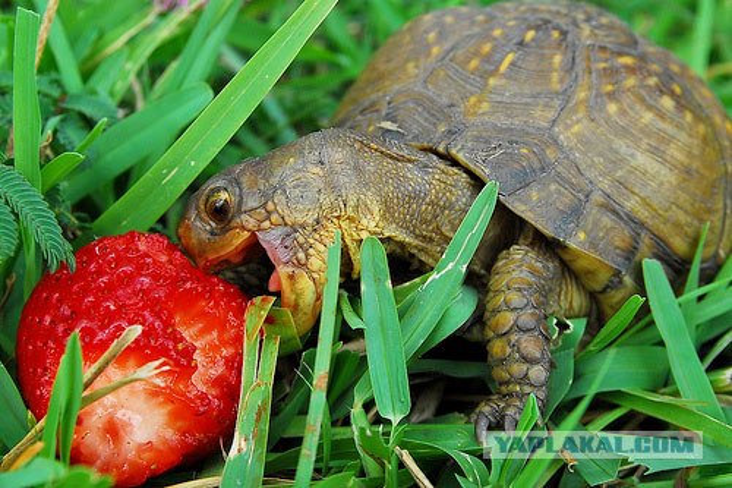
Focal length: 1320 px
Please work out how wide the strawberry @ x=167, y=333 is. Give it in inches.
~1.3 inches

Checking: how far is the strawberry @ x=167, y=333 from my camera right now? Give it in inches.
~7.0 inches

